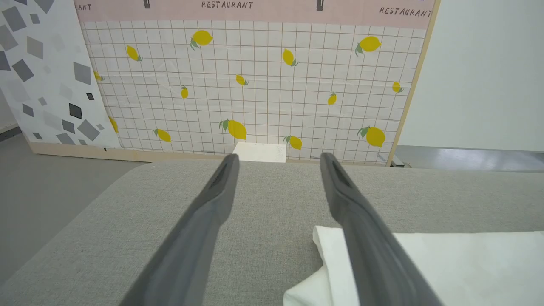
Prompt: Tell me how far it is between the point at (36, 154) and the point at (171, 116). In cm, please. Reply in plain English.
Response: Somewhere around 87.8 centimeters.

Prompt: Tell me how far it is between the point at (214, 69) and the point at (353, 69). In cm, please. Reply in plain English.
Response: Somewhere around 52.9 centimeters.

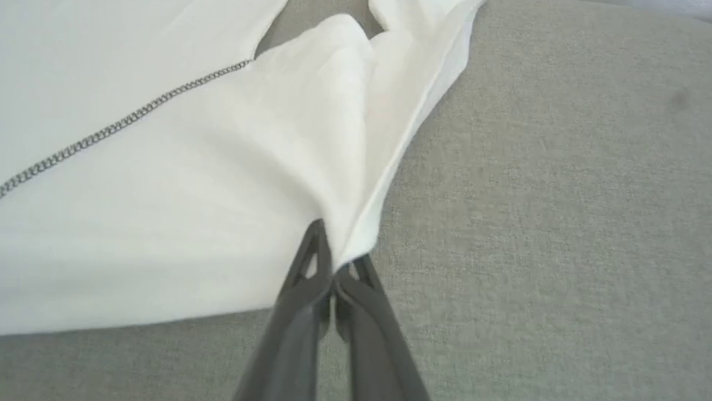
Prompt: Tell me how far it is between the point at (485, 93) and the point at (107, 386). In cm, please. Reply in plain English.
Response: Somewhere around 24.6 centimeters.

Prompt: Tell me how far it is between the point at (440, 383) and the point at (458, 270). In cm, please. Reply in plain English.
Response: Somewhere around 4.9 centimeters.

